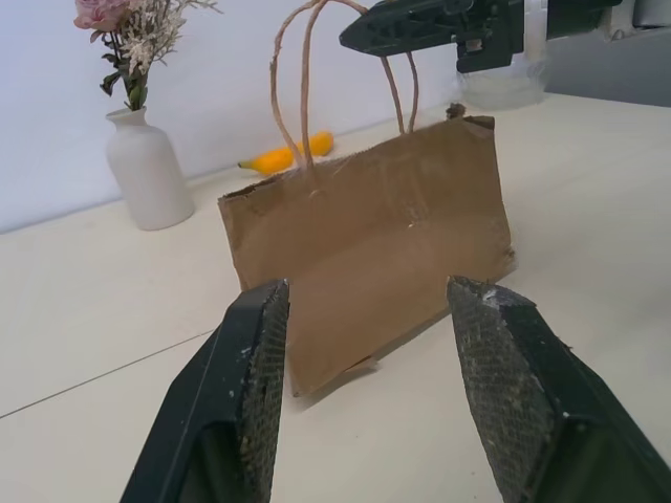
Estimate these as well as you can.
distance camera the spot at <53, 203>
Roughly is fine. Answer: ~599 mm.
How far does the camera sit from the spot at <477, 320>? Roughly is fine. Answer: ~84 mm.
how about the spot at <413, 156>, is it farther than 200 mm from the camera
Return a boolean. Answer: True
How far does the camera sit from the spot at <525, 449>? Roughly is fine. Answer: ~65 mm.
